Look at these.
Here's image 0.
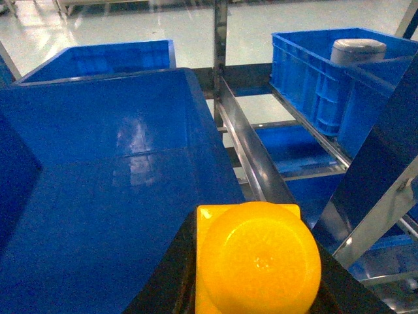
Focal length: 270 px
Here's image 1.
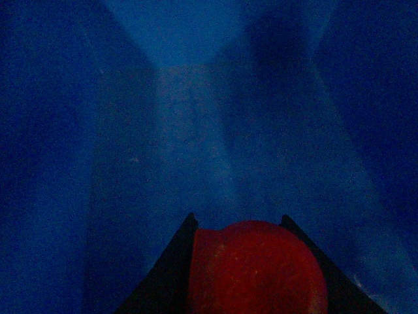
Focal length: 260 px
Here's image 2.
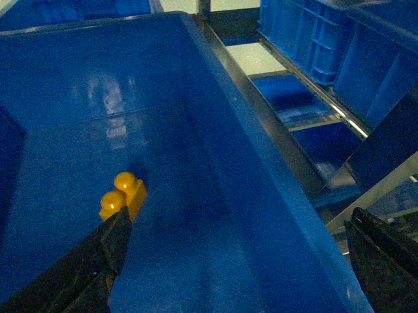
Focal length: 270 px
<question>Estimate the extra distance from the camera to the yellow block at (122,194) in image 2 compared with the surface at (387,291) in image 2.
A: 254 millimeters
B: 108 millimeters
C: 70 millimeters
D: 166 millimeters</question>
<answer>A: 254 millimeters</answer>
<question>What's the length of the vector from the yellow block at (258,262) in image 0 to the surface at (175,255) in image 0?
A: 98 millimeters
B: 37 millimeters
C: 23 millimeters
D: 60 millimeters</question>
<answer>C: 23 millimeters</answer>
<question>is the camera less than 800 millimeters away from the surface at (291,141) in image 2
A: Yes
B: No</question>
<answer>A: Yes</answer>
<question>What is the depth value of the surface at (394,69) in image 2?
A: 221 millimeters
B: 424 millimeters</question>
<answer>B: 424 millimeters</answer>
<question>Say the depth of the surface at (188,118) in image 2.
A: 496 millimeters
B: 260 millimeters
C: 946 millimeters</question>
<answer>A: 496 millimeters</answer>
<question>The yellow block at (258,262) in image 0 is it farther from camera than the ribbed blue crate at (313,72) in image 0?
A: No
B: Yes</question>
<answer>A: No</answer>
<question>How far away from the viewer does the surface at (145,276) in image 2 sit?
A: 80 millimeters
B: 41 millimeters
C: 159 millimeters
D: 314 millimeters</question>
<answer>D: 314 millimeters</answer>
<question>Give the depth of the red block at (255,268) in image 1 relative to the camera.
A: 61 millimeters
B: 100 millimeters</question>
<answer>A: 61 millimeters</answer>
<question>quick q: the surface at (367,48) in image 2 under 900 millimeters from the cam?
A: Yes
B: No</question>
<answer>A: Yes</answer>
